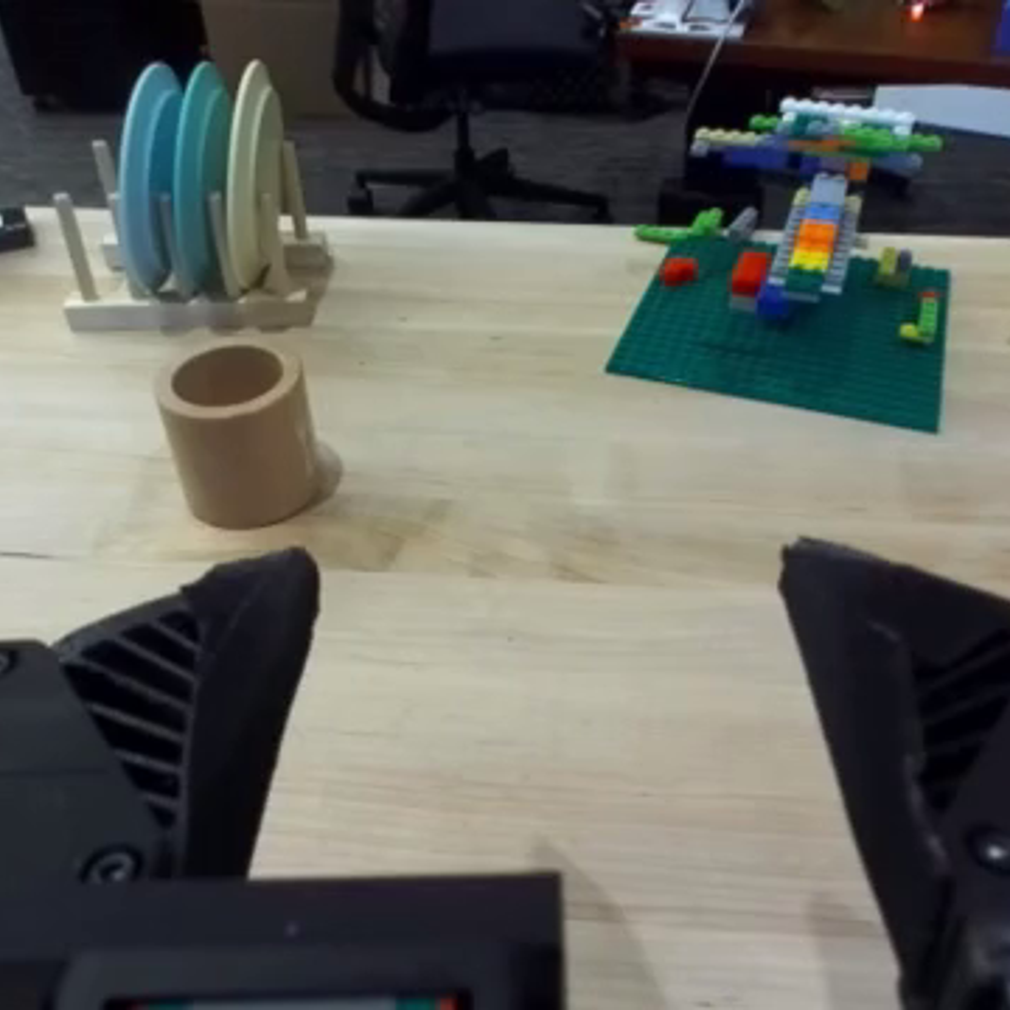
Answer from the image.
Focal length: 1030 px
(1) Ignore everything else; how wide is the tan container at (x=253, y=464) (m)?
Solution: The real width of the tan container at (x=253, y=464) is roughly 0.06 metres.
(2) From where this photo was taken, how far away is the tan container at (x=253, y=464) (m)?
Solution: Along the camera's viewing axis, the tan container at (x=253, y=464) is 0.41 metres out.
